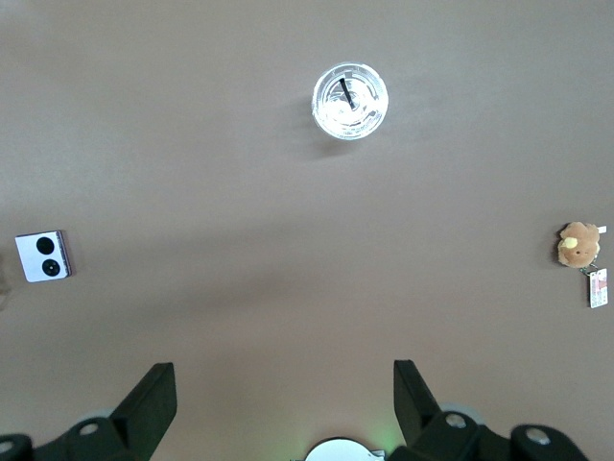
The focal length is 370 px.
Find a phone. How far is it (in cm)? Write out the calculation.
Location: (42, 256)
Endpoints: (37, 233), (49, 280)
Span in pixels = √((49 − 37)² + (280 − 233)²) = 49 px
True span ≈ 8.4 cm
Depth = focal length × true span / span in pixels = 370 × 8.4 / 49 = 63.4 cm
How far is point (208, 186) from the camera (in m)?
0.638
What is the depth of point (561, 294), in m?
0.671
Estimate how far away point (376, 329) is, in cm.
68.5
